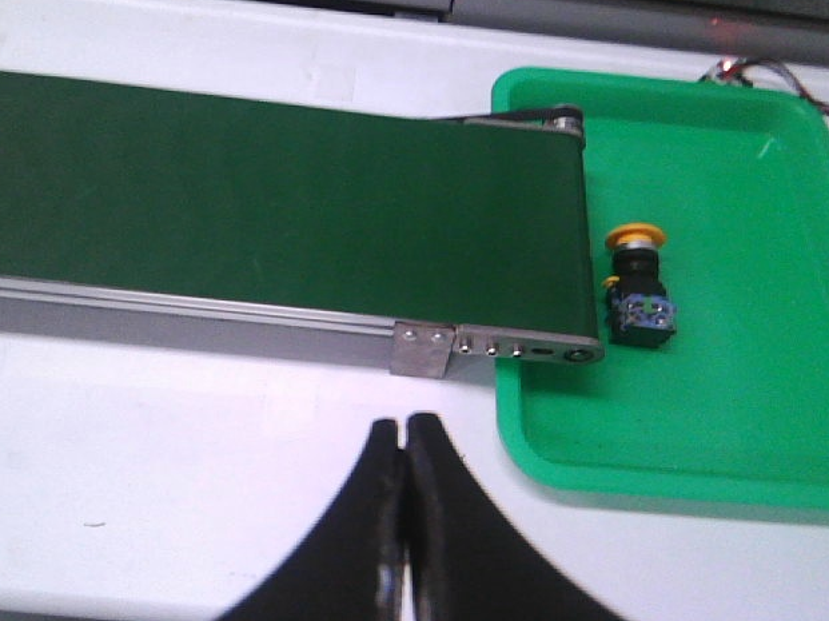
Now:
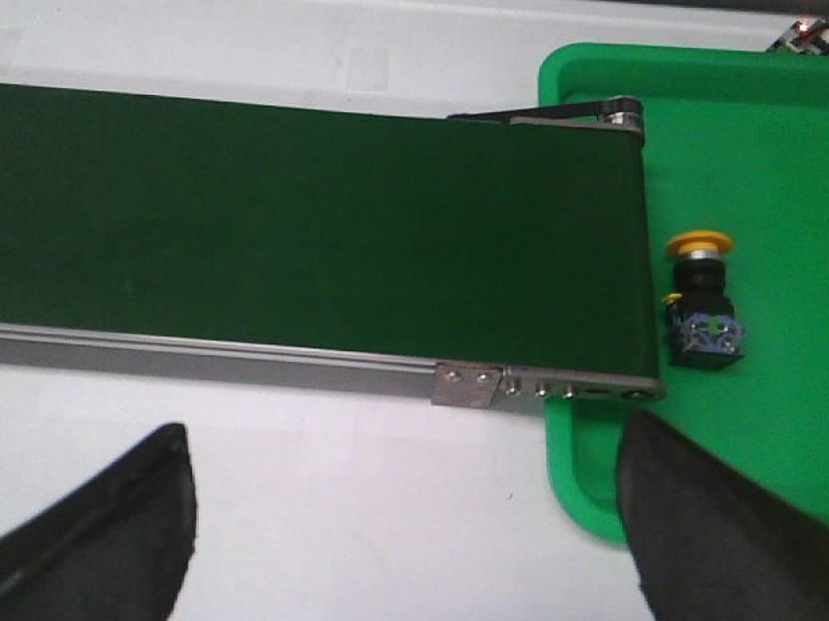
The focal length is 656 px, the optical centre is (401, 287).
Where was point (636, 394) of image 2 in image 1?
[577, 354]
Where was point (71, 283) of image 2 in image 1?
[50, 242]
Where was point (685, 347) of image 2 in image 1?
[623, 324]
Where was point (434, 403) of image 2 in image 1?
[393, 373]
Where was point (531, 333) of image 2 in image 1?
[483, 296]
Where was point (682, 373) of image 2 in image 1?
[622, 350]
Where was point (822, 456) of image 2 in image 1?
[749, 425]
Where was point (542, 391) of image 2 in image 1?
[492, 349]
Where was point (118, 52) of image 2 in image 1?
[101, 58]
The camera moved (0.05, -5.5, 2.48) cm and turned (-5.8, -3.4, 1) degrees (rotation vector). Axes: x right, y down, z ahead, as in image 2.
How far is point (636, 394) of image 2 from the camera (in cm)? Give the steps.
Match in image 1: (577, 354)
Lens distortion: small
Without the rotation = (577, 354) rotated by (5.8, 3.4, -1) degrees = (619, 284)
Parallax in y = 284 - 394 = -110 px
Pixels from centre = 284 - 287 = -3 px
Depth = (focal length × move down - pixels from centre × move ahead) / parallax = (656 × (-5.5) - (-3) × 2.48) / (-110) = (-3608 - (-7.44)) / (-110) = -3600.56 / (-110) = 32.7 cm
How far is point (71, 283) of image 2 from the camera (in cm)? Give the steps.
Match in image 1: (50, 242)
Lens distortion: small
Without the rotation = (50, 242) rotated by (5.8, 3.4, -1) degrees = (94, 183)
Parallax in y = 183 - 283 = -100 px
Pixels from centre = 183 - 287 = -104 px
Depth = (focal length × move down - pixels from centre × move ahead) / parallax = (656 × (-5.5) - (-104) × 2.48) / (-100) = (-3608 - (-257.92)) / (-100) = -3350.08 / (-100) = 33.5 cm
